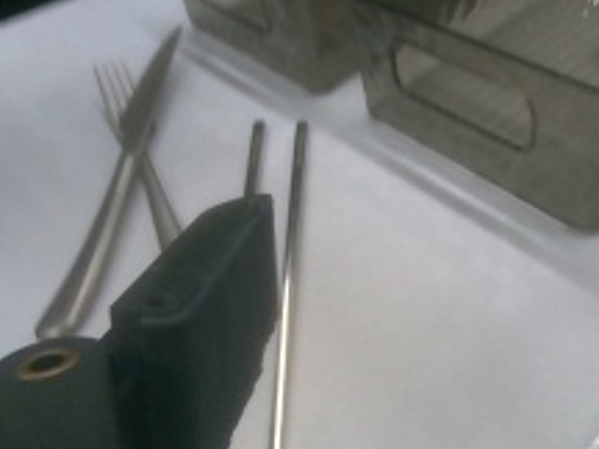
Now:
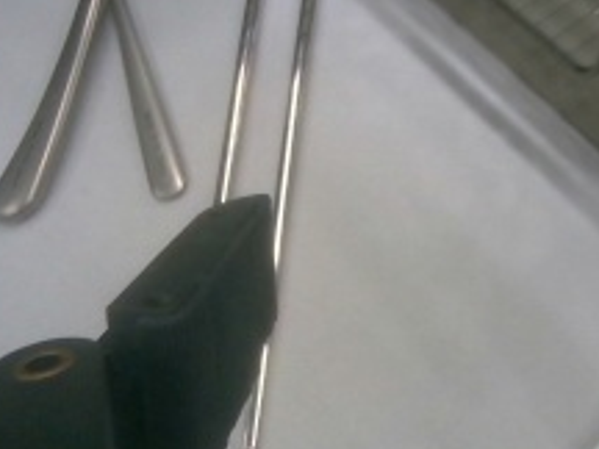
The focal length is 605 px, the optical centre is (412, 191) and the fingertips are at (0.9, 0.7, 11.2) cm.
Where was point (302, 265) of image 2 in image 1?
[310, 342]
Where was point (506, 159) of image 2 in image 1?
[476, 236]
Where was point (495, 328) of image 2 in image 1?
[485, 368]
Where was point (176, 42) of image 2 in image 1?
[192, 190]
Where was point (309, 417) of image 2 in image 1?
out of view
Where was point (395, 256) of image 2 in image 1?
[390, 323]
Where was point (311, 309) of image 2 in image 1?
[320, 377]
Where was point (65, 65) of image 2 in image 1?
[102, 218]
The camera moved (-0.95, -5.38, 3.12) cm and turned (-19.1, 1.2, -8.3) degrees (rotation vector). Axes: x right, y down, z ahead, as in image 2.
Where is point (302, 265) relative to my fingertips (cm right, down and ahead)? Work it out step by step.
Same point in image 1: (310, 342)
Lens distortion: small
Corrected for the turn = (310, 342) rotated by (19.1, -1.2, 8.3) degrees = (293, 121)
Disparity in y = 121 - 265 = -144 px
Pixels from centre = 121 - 191 = -70 px
Depth = (focal length × move down - pixels from centre × move ahead) / disparity = (605 × (-5.38) - (-70) × 3.12) / (-144) = (-3254.9 - (-218.4)) / (-144) = -3036.5 / (-144) = 21.1 cm
Right of the camera = (x - centre x) × depth / focal length = (302 - 412) × 21.1 / 605 = -3.8 cm
Down from the camera = (y - centre y) × depth / focal length = (265 - 191) × 21.1 / 605 = 2.6 cm
From the fingertips = (right, down, depth) - fingertips = (-3.8, 2.6, 21.1) - (0.9, 0.7, 11.2) = (-4.7, 1.9, 9.9) cm
Would the fingertips close on that exact spot? no
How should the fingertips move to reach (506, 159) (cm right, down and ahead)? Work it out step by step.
Same point in image 1: (476, 236)
Lens distortion: small
Corrected for the turn = (476, 236) rotated by (19.1, -1.2, 8.3) degrees = (472, 40)
Disparity in y = 40 - 159 = -119 px
Pixels from centre = 40 - 191 = -151 px
Depth = (focal length × move down - pixels from centre × move ahead) / disparity = (605 × (-5.38) - (-151) × 3.12) / (-119) = (-3254.9 - (-471.12)) / (-119) = -2783.78 / (-119) = 23.4 cm
Right of the camera = (x - centre x) × depth / focal length = (506 - 412) × 23.4 / 605 = 3.6 cm
Down from the camera = (y - centre y) × depth / focal length = (159 - 191) × 23.4 / 605 = -1.2 cm
From the fingertips = (right, down, depth) - fingertips = (3.6, -1.2, 23.4) - (0.9, 0.7, 11.2) = (2.7, -1.9, 12.2) cm
Would the fingertips close on that exact spot? no
